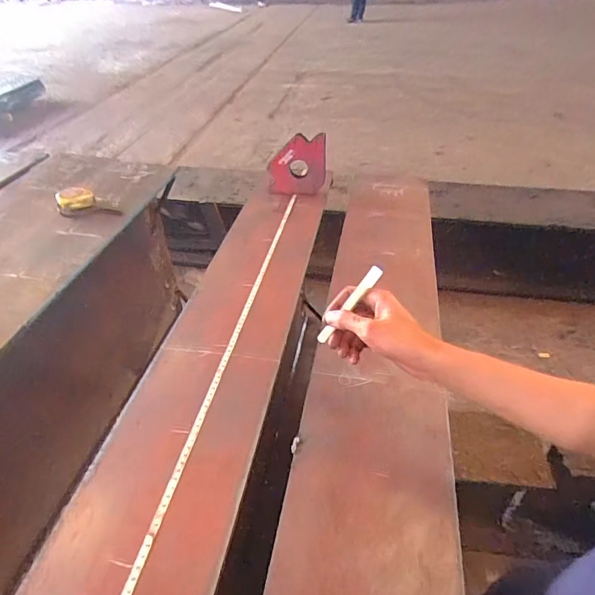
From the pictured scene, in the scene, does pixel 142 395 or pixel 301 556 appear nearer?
pixel 301 556

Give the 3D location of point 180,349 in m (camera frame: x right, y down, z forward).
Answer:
(-0.171, 0.076, 0.646)

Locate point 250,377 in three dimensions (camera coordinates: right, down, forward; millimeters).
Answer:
(-65, 110, 608)

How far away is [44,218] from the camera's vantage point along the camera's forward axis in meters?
0.885

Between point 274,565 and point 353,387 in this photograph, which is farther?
point 353,387

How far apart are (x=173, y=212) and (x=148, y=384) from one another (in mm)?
1753

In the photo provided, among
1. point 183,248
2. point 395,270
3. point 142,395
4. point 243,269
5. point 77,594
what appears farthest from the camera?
point 183,248

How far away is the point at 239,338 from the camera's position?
2.157 ft

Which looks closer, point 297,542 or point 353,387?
point 297,542

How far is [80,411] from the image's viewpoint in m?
1.091

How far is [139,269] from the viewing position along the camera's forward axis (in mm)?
1217

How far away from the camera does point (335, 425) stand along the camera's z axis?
1.778 ft

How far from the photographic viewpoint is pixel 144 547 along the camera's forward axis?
17.00 inches

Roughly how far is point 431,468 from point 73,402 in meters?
0.913

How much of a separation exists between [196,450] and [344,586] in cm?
21.3

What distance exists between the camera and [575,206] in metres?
2.020

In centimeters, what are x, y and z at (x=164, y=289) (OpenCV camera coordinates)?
(-39.4, -2.4, 131.2)

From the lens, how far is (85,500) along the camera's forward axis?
470mm

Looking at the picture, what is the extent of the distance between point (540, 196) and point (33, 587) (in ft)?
7.426

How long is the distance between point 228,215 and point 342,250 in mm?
1416

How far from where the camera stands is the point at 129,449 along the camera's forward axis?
1.703 ft

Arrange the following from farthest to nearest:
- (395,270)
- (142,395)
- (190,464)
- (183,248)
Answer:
(183,248)
(395,270)
(142,395)
(190,464)

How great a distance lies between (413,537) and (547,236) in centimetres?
131.2
